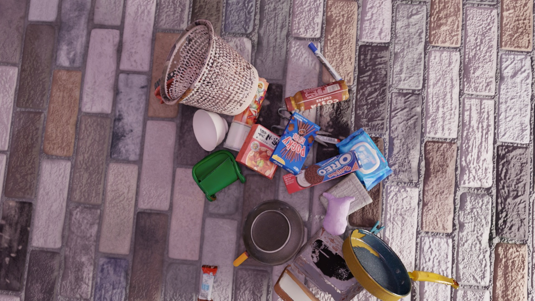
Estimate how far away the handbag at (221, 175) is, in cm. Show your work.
Opposite edges: (197, 185), (237, 162)
Actual size parallel to the image plane ≈ 12.8 cm
Apparent size = √((237 - 197)² + (185 - 162)²) = 46 px
Focal length ≈ 380 px
Depth = focal length · actual size / apparent size = 380 · 12.8 / 46 = 105.7 cm
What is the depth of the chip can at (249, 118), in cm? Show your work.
Opposite edges: (266, 81), (228, 148)
Actual size parallel to the image plane ≈ 21.8 cm
Apparent size = √((266 - 228)² + (148 - 81)²) = 77 px
Depth = focal length · actual size / apparent size = 380 · 21.8 / 77 = 107.6 cm
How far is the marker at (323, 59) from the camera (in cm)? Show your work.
Opposite edges: (309, 43), (339, 80)
Actual size parallel to the image plane ≈ 13.9 cm
Apparent size = √((339 - 309)² + (80 - 43)²) = 48 px
Depth = focal length · actual size / apparent size = 380 · 13.9 / 48 = 110.0 cm
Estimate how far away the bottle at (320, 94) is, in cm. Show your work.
Opposite edges: (285, 104), (348, 88)
Actual size parallel to the image plane ≈ 18.1 cm
Apparent size = √((348 - 285)² + (104 - 88)²) = 65 px
Depth = focal length · actual size / apparent size = 380 · 18.1 / 65 = 105.8 cm
